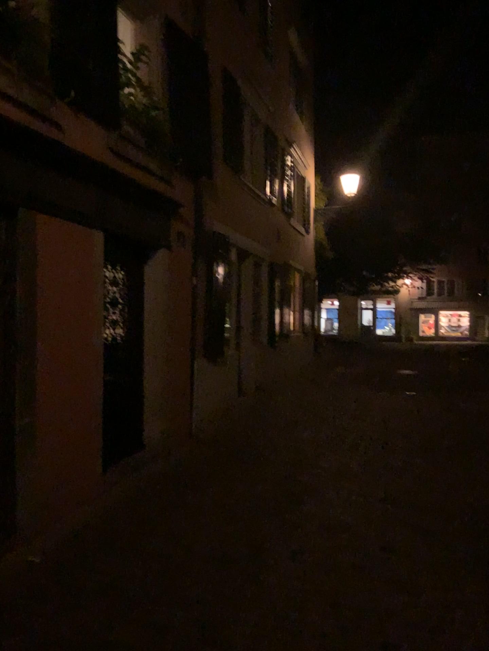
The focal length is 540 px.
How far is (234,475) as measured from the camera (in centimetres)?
468

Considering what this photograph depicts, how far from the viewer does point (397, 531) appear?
140 inches

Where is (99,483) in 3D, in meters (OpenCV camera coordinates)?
(-1.16, 1.33, 4.37)

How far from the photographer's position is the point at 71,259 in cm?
395

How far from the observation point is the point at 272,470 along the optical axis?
4828mm

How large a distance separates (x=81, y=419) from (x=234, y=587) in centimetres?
179

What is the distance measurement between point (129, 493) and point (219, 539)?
3.34 ft

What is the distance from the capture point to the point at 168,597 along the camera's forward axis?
2836 millimetres

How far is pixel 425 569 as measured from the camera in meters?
3.06

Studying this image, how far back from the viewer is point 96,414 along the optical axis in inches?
169

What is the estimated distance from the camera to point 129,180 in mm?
4691

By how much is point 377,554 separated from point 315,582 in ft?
1.62

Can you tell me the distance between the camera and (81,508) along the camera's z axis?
3924 millimetres

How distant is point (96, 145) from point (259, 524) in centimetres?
306

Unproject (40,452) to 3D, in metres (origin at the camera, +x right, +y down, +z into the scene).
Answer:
(-1.36, 0.90, 3.64)

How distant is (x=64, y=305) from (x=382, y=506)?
2726mm

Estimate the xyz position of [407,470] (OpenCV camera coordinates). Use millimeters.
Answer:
(1441, 1338, 4777)
